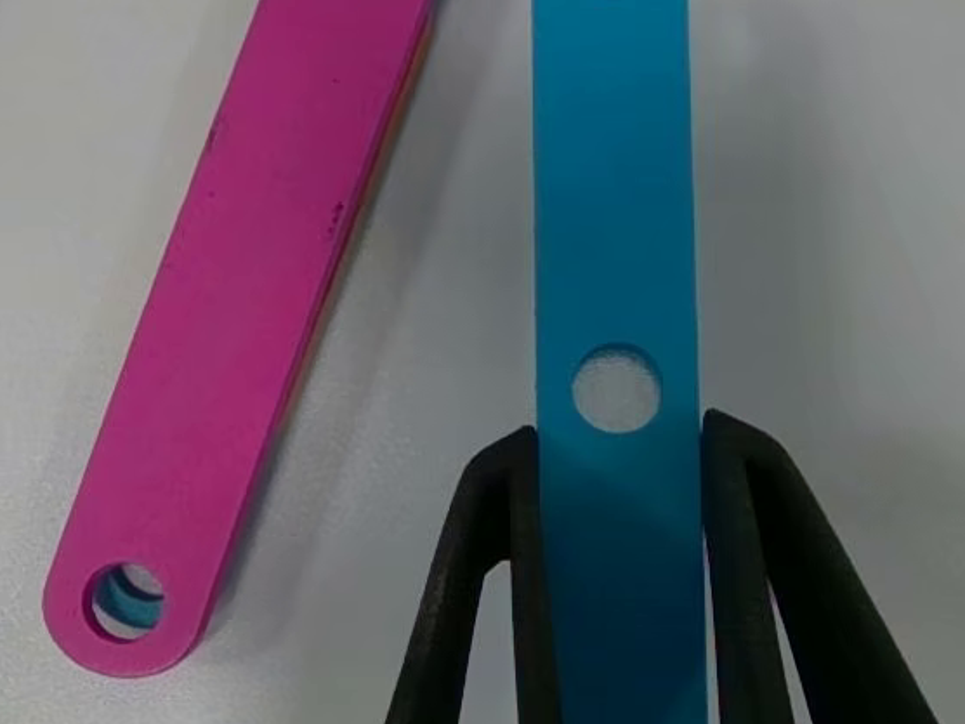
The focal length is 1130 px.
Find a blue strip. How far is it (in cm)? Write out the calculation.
Pixel: (613, 103)
Edges: (539, 416), (698, 411)
Apparent size = sqrt((698 - 539)^2 + (416 - 411)^2) = 159 px
Actual size: about 1.8 cm
Distance from the camera = focal length * actual size / apparent size = 1130 * 1.8 / 159 = 12.8 cm
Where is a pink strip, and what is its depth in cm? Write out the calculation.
Pixel: (342, 13)
Edges: (174, 230), (327, 287)
Apparent size = sqrt((327 - 174)^2 + (287 - 230)^2) = 163 px
Actual size: about 2.0 cm
Distance from the camera = focal length * actual size / apparent size = 1130 * 2.0 / 163 = 13.9 cm
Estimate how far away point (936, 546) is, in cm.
15.3
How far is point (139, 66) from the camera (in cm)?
14.9
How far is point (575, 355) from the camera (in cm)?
12.7
